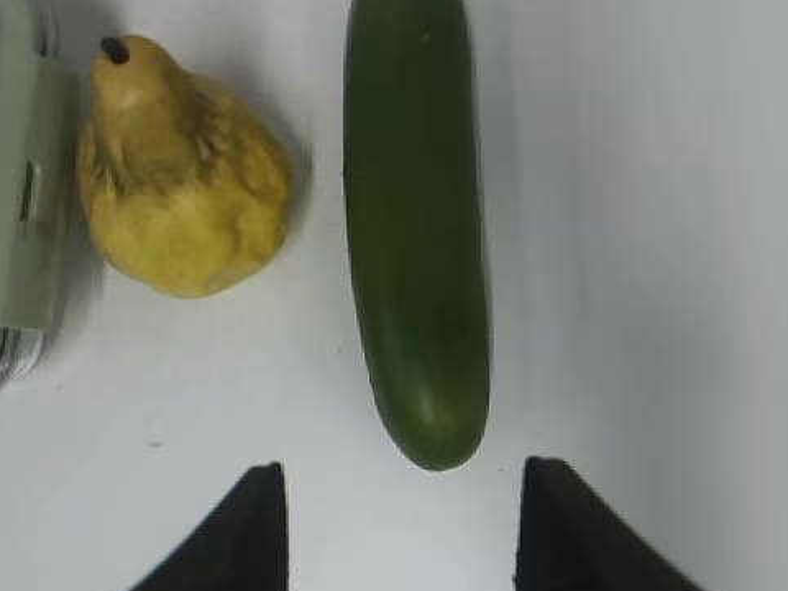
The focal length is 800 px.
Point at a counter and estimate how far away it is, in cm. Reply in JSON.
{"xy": [701, 233], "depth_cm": 29.6}
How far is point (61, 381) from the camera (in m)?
0.302
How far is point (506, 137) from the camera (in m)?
0.301
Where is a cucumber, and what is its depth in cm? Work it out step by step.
Location: (412, 214)
Edge pixels: (346, 231), (482, 222)
Size in pixels = sqrt((482 - 346)**2 + (231 - 222)**2) = 136 px
Physical size ~ 4.6 cm
Depth = focal length * physical size / size in pixels = 800 * 4.6 / 136 = 27.1 cm
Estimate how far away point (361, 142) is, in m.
0.263
